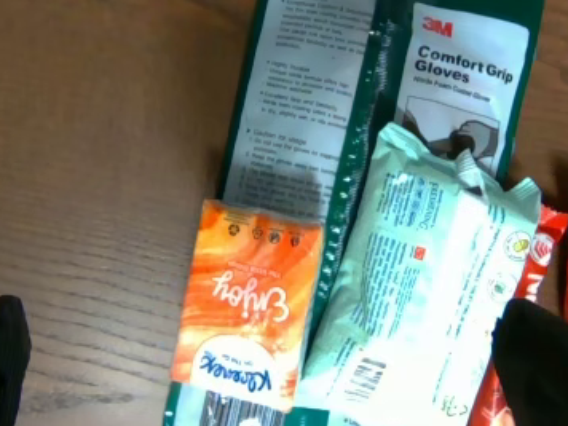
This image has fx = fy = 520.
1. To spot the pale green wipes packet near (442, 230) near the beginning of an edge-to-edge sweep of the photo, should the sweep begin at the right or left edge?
right
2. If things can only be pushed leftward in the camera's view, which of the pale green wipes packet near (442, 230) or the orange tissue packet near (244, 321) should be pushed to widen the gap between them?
the orange tissue packet
